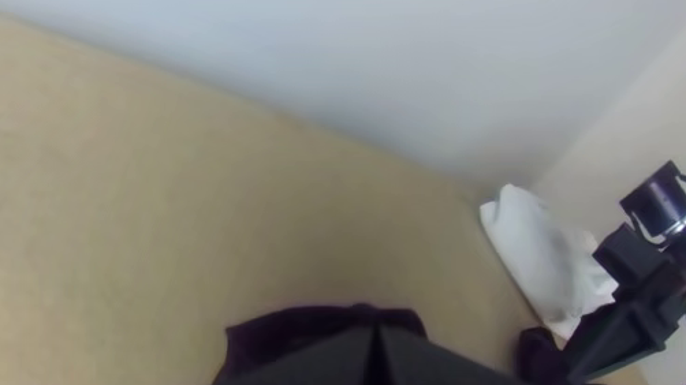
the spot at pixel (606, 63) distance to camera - 36.5 inches
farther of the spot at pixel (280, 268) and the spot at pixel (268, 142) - The spot at pixel (268, 142)
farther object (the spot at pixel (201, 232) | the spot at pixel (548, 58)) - The spot at pixel (548, 58)
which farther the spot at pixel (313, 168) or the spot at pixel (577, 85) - The spot at pixel (577, 85)
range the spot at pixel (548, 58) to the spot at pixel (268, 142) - 26.6 inches
